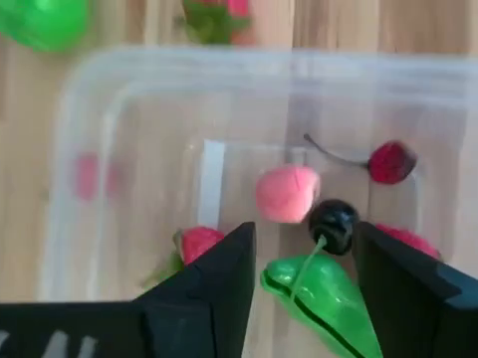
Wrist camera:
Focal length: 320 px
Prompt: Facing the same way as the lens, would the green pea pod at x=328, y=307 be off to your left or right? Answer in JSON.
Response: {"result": "right"}

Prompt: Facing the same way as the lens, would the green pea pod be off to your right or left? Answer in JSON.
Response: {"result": "right"}

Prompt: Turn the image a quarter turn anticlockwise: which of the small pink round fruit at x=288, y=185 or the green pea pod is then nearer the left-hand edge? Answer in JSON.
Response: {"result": "the small pink round fruit"}

